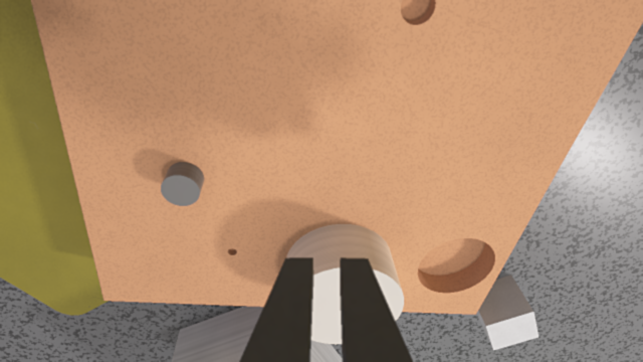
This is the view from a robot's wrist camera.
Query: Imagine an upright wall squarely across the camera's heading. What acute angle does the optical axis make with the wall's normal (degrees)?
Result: 55
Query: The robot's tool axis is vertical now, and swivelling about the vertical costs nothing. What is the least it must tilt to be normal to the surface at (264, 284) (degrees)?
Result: 0
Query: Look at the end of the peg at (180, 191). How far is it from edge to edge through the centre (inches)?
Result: 0.5
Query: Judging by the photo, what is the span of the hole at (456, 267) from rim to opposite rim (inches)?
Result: 1.5
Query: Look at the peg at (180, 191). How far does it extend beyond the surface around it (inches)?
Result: 0.4
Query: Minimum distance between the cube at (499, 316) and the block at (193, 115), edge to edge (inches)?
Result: 0.5
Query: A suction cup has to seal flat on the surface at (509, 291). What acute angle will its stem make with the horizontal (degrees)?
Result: 0
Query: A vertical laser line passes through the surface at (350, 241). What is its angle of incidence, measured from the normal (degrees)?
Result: 90
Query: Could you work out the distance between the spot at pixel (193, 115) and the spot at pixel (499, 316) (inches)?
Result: 7.6
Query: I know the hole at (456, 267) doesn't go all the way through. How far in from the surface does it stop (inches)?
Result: 0.5
